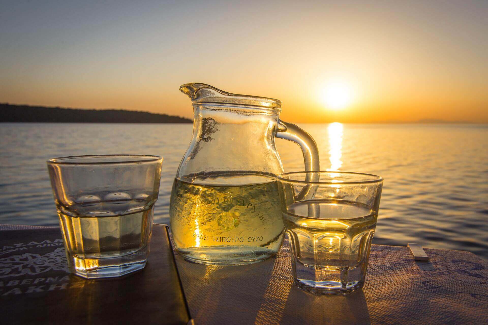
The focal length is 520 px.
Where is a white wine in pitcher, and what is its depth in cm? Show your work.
Pixel: (226, 221)
Edges: (171, 218), (283, 225)
Size in pixels = √((283 - 171)² + (225 - 218)²) = 112 px
Actual size ≈ 8.5 cm
Depth = focal length × actual size / size in pixels = 520 × 8.5 / 112 = 39.5 cm
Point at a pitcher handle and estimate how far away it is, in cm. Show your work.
Pixel: (308, 159)
Edges: (292, 124), (319, 214)
Size in pixels = √((319 - 292)² + (214 - 124)²) = 94 px
Actual size ≈ 7.7 cm
Depth = focal length × actual size / size in pixels = 520 × 7.7 / 94 = 42.6 cm
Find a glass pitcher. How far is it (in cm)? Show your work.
Pixel: (232, 178)
Edges: (219, 262), (244, 96)
Size in pixels = √((244 - 219)² + (262 - 96)²) = 168 px
Actual size ≈ 13.2 cm
Depth = focal length × actual size / size in pixels = 520 × 13.2 / 168 = 40.9 cm
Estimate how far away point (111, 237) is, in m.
0.345
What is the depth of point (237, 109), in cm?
40.3
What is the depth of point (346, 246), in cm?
33.7
